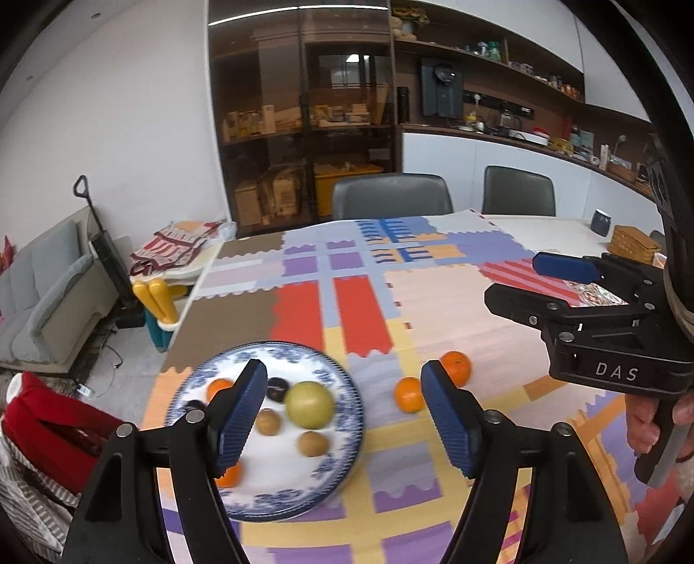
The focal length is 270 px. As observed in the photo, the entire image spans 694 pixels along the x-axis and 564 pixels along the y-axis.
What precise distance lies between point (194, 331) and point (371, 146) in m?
1.301

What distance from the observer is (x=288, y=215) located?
1341 mm

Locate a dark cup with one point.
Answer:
[600, 222]

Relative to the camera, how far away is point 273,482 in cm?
19.1

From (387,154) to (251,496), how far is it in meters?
1.417

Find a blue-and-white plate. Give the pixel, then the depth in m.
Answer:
[342, 434], 0.226 m

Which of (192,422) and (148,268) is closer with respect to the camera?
(192,422)

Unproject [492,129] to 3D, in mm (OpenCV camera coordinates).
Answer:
(954, -1062, 1268)

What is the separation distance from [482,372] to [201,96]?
1705mm

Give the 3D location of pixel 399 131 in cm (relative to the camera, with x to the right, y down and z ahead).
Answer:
(24.7, -73.5, 101.6)

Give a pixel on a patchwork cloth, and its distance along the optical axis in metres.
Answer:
[433,303], 0.391 metres

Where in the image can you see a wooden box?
(633, 242)

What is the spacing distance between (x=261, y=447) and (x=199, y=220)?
1603 millimetres

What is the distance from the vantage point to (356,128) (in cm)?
113.0

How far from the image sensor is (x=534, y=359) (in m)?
0.282

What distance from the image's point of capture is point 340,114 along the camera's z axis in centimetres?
113.6

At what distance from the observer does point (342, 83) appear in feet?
3.446

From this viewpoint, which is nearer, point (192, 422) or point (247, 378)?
point (192, 422)

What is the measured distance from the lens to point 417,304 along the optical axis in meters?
0.391

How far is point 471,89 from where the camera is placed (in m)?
1.176

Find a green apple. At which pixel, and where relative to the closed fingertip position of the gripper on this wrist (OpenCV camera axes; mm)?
(309,404), offset (-31, 63, 92)

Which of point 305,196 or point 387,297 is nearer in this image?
point 387,297
